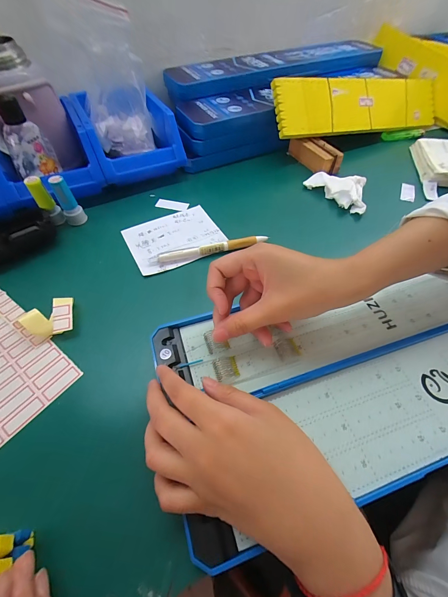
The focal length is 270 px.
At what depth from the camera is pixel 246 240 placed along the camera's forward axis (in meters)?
0.326

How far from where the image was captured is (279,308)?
0.209 metres

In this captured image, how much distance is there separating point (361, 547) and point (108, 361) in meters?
0.224

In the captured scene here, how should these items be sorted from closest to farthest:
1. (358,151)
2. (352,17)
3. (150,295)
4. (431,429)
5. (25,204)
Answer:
1. (431,429)
2. (150,295)
3. (25,204)
4. (358,151)
5. (352,17)

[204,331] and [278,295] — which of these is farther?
[204,331]

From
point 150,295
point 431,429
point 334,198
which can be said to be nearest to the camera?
point 431,429

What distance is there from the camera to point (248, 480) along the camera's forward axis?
148 millimetres

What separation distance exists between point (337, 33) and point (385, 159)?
331 mm

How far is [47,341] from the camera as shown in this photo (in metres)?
0.256

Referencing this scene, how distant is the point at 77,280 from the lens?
31.3 cm

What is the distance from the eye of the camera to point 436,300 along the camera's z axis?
0.924ft

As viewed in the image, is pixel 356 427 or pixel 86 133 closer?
pixel 356 427

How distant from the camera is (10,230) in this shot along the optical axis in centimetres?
31.2

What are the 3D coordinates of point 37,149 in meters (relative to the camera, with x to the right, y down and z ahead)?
(-0.236, -0.189, 0.336)

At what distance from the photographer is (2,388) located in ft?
0.755

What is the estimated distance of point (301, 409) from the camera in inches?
8.49

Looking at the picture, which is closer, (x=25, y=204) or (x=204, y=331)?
(x=204, y=331)

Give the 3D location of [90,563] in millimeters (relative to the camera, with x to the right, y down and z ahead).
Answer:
(-84, 168, 168)

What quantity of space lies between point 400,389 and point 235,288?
0.540 feet

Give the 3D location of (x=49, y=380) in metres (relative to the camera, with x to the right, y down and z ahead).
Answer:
(-0.154, 0.073, 0.234)

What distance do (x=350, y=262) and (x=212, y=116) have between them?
0.338 m

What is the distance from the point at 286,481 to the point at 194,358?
122 millimetres

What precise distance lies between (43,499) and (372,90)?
70.0cm
